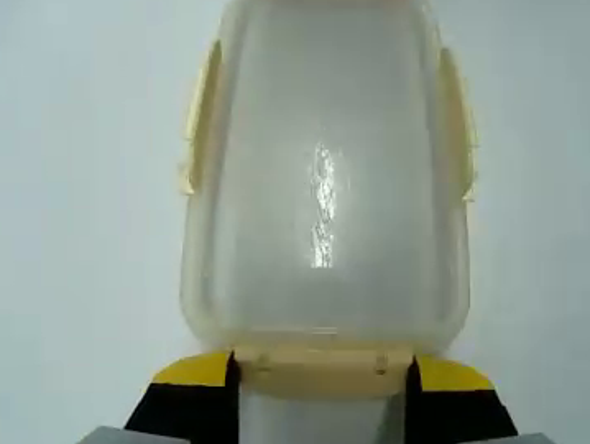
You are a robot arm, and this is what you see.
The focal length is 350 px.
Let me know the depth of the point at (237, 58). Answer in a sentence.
The z-distance from the camera to the point at (237, 58) is 143 mm.
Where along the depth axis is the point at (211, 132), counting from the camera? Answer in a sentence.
The range from the camera to the point at (211, 132) is 138 mm.
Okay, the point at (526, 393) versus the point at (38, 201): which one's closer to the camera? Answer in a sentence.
Between the point at (526, 393) and the point at (38, 201), the lens is nearest to the point at (526, 393).
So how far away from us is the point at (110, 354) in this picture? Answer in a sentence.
The distance from the camera to the point at (110, 354) is 134 mm.
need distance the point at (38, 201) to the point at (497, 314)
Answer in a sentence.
The vector from the point at (38, 201) to the point at (497, 314) has a length of 231 mm.
